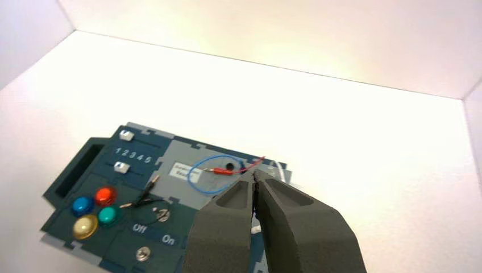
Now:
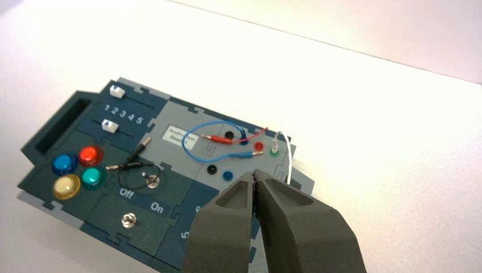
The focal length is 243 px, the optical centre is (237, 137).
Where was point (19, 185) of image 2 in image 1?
[41, 229]
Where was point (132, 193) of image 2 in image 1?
[145, 227]
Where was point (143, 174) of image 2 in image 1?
[154, 209]
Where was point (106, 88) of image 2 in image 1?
[116, 133]
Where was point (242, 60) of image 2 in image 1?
[238, 95]
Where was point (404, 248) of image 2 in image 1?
[408, 262]
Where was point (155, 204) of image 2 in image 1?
[166, 236]
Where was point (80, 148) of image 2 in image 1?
[96, 189]
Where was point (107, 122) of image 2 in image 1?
[119, 164]
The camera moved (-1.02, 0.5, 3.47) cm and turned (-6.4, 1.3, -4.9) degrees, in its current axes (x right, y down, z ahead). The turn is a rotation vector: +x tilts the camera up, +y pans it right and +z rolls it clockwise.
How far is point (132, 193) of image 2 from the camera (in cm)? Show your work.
Same point in image 1: (145, 227)
Lens distortion: small
With the camera's turn undone = (145, 227) rotated by (6.4, -1.3, 4.9) degrees = (136, 190)
Parallax in x = 136 − 132 = 4 px, too small to triangulate
Depth ≈ 31.1 cm
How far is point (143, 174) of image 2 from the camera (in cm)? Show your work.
Same point in image 1: (154, 209)
Lens distortion: small
With the camera's turn undone = (154, 209) rotated by (6.4, -1.3, 4.9) degrees = (145, 173)
Parallax in x = 145 − 143 = 2 px, too small to triangulate
Depth ≈ 31.7 cm
